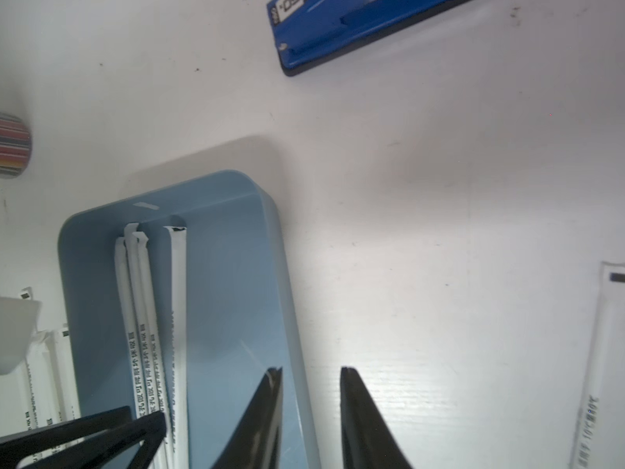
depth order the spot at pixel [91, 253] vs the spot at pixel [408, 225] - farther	spot at pixel [91, 253]
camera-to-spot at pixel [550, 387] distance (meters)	0.168
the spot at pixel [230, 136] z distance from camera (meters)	0.210
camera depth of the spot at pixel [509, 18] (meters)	0.169
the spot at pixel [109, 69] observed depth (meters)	0.236
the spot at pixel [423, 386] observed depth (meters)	0.183
